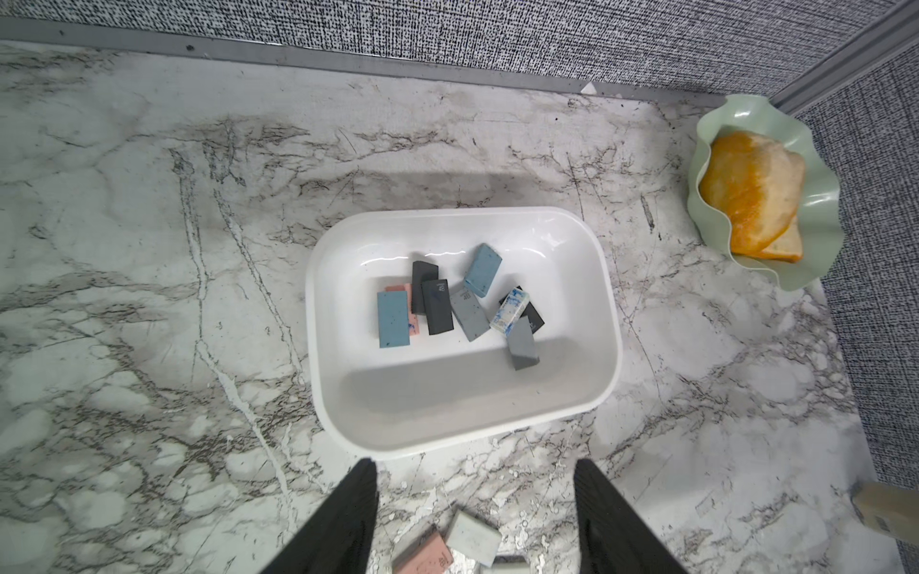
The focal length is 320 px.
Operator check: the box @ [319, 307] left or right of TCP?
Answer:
left
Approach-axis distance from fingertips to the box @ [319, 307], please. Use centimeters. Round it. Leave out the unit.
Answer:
13
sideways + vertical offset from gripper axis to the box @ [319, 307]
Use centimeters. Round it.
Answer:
left 10 and down 2
